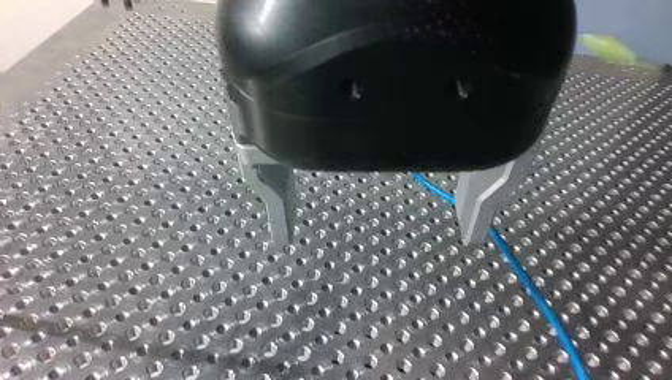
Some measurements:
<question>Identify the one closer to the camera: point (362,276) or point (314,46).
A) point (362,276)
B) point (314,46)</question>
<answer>B</answer>
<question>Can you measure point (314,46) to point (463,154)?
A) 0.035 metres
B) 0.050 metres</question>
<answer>A</answer>
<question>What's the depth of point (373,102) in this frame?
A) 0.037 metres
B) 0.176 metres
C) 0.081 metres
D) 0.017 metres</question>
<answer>C</answer>
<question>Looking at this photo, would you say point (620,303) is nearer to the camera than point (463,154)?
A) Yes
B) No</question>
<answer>B</answer>
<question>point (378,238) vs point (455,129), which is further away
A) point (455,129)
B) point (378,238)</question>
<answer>B</answer>
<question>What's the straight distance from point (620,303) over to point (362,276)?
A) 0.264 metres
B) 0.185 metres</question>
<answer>B</answer>
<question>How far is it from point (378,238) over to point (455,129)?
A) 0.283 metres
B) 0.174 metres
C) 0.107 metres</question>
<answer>A</answer>
